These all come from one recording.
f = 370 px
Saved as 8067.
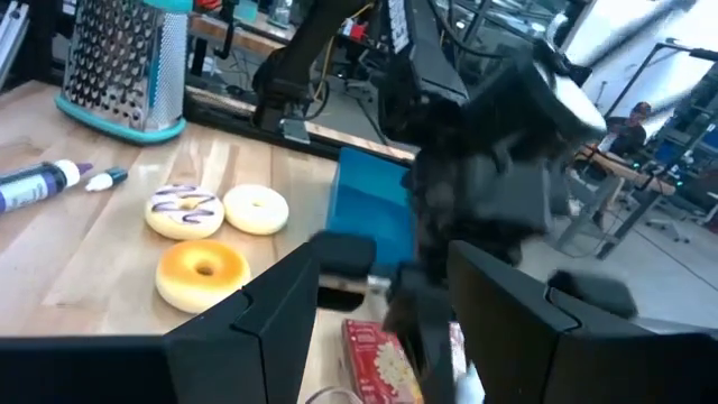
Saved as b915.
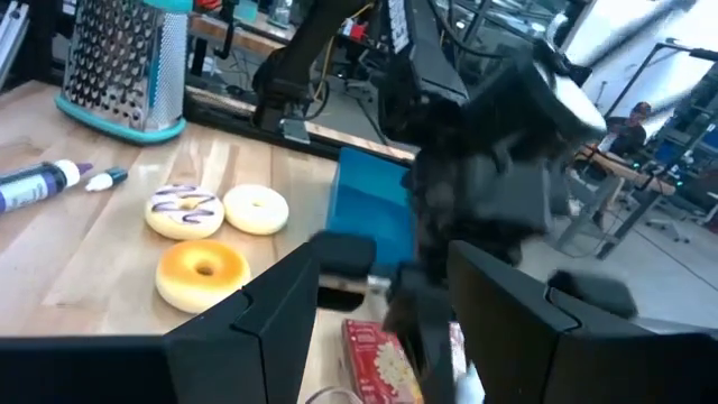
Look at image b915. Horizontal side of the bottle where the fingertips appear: right
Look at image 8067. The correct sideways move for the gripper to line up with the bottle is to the left.
